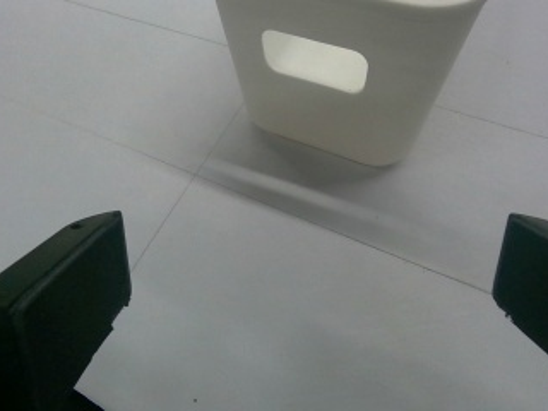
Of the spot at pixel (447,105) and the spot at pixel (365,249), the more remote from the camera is the spot at pixel (447,105).
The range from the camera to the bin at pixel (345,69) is 22.0 cm.
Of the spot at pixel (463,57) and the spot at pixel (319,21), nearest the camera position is the spot at pixel (319,21).
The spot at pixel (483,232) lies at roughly 17.2 cm from the camera.
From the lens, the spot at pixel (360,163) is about 19.2 cm away.
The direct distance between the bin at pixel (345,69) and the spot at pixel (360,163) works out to 6.5 cm.
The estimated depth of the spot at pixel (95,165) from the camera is 20.5 cm.
